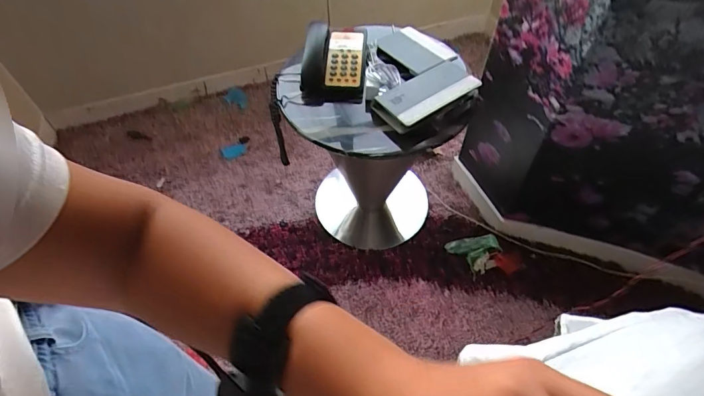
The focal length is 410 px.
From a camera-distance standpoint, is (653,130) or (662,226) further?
(662,226)

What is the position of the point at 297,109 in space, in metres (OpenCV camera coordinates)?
(-0.125, -0.205, 0.942)

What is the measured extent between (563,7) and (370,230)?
86.5 cm

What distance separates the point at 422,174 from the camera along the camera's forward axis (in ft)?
4.89

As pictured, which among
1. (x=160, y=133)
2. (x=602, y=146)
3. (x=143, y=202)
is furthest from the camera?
(x=160, y=133)

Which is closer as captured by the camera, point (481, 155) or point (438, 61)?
point (438, 61)

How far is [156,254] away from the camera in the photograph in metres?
0.25

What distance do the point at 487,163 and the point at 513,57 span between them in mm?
351

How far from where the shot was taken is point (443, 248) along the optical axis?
4.267 feet

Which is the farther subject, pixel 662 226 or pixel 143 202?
pixel 662 226

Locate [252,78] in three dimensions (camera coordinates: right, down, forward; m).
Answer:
(-0.390, -0.465, 1.589)

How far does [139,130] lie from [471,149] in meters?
1.17

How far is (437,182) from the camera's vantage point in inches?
57.51

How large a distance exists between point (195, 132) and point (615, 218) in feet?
4.63

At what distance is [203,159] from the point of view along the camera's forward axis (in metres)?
1.42

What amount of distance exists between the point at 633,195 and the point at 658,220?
0.374ft

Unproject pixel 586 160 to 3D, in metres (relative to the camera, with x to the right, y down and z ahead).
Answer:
(0.598, -0.096, 1.038)

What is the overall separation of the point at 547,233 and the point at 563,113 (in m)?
0.45

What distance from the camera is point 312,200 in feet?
4.56

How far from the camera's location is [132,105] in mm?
1506

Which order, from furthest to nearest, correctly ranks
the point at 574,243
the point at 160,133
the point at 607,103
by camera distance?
the point at 160,133, the point at 574,243, the point at 607,103

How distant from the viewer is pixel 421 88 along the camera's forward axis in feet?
3.07

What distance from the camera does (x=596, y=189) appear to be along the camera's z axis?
3.597 ft
